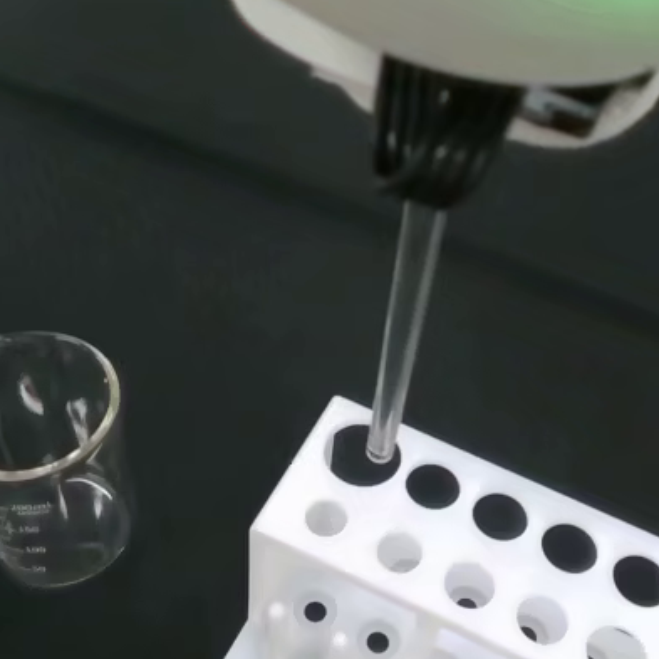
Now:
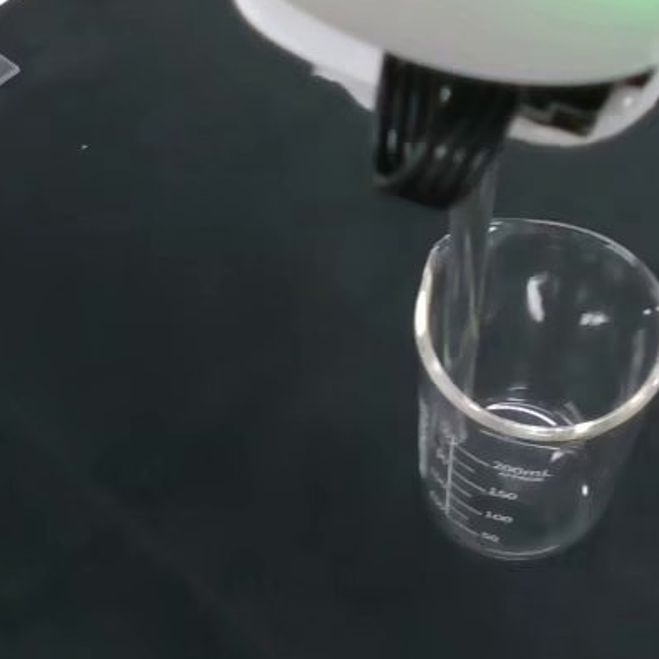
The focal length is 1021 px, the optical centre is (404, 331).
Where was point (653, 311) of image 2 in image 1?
[107, 379]
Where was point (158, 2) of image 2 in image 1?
out of view
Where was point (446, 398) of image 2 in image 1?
out of view
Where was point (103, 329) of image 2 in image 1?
out of view
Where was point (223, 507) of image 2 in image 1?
out of view
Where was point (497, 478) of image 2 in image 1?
[19, 518]
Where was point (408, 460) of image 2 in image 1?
out of view
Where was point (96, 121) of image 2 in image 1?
out of view
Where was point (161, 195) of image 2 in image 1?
out of view
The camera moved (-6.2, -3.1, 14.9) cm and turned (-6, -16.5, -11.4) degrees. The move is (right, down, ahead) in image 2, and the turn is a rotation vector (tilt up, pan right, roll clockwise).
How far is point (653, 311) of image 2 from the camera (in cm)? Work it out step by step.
Same point in image 1: (107, 379)
Lens distortion: small
With the camera's turn undone = (107, 379) rotated by (6, 16.5, 11.4) degrees = (414, 243)
Shift in x = 414 - 653 = -239 px
Pixels from centre = 414 - 404 = 10 px
Depth = (focal length * move right - pixels from centre * move ahead) / shift = (1021 * (-6.2) - 10 * 14.9) / (-239) = (-6330.2 - 149) / (-239) = -6479.2 / (-239) = 27.1 cm
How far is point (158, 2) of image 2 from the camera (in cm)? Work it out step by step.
Same point in image 1: out of view, so can't triangulate
Depth ≈ 48.1 cm
